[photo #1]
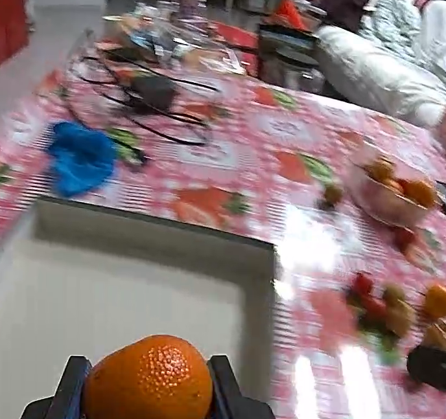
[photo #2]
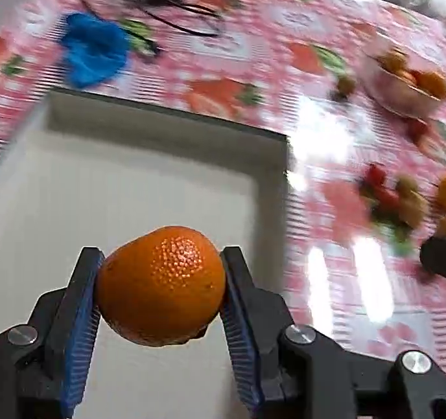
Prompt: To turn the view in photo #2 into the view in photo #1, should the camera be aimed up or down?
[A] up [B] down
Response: [A] up

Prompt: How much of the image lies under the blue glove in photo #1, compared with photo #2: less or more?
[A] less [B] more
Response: [A] less

